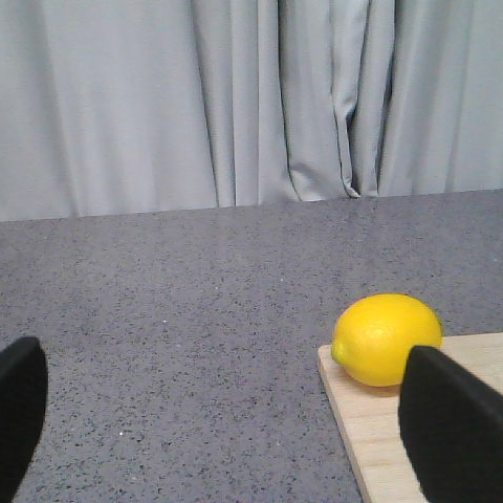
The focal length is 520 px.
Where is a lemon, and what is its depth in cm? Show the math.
Position in the image: (377, 332)
Opposite edges: (348, 372), (420, 301)
Apparent span = √((420 − 348)² + (372 − 301)²) = 101 px
Actual span ≈ 7.6 cm
Depth = focal length × actual span ÷ apparent span = 520 × 7.6 ÷ 101 = 39.1 cm
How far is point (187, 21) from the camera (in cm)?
61.8
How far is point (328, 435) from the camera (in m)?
0.380
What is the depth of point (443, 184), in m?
0.770
